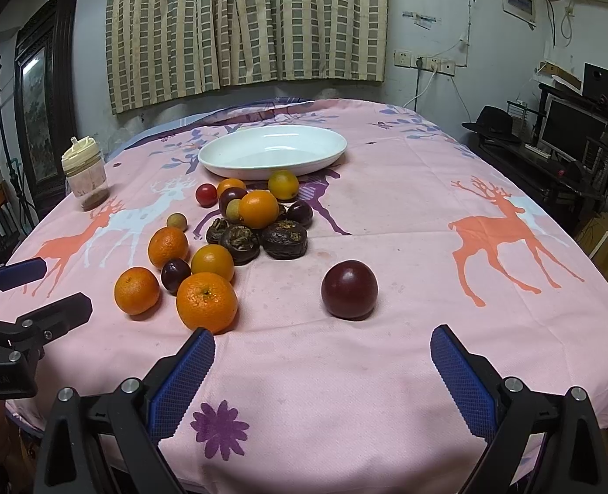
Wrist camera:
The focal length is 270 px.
Operator: Using depth, how far is the empty white oval plate at pixel (274, 151) from pixel (262, 157)? Reply in plain English.
Robot: I get 3.8 centimeters.
Operator: What's the length of the vector from pixel (259, 133) to pixel (219, 230)? Reply in plain English.
Robot: Roughly 35.0 centimeters.
Operator: Which is the more distant of pixel (401, 359) and the empty white oval plate at pixel (274, 151)? Reply in plain English.
Robot: The more distant is the empty white oval plate at pixel (274, 151).
Operator: Can you tell how far pixel (259, 133) is from the camera? Reply in plain English.
Robot: The camera is 52.8 centimeters from pixel (259, 133).
Operator: What's the depth to pixel (360, 34)? Reply in plain English.
Robot: About 89.6 centimeters from the camera.
Operator: distance from camera to pixel (371, 433)? Reply in plain English.
Robot: Roughly 11.2 centimeters from the viewpoint.
Operator: For this image, determine the depth of pixel (262, 157). Reply in plain English.
Robot: Maybe 46.0 centimeters.
